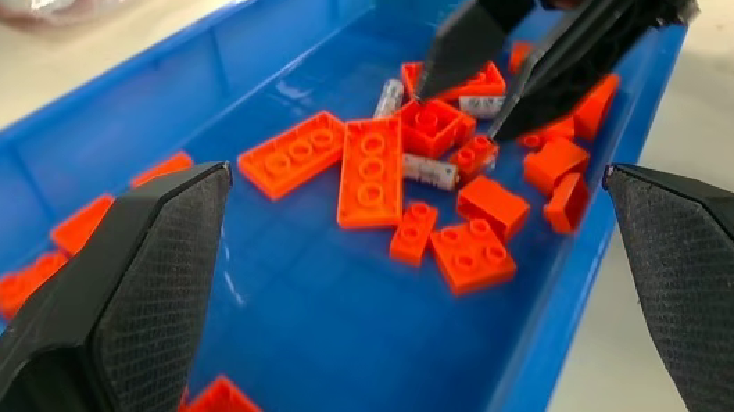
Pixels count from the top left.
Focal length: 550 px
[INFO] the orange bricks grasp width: 1.1 in
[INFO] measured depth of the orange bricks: 10.3 in
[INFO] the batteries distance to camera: 10.5 in
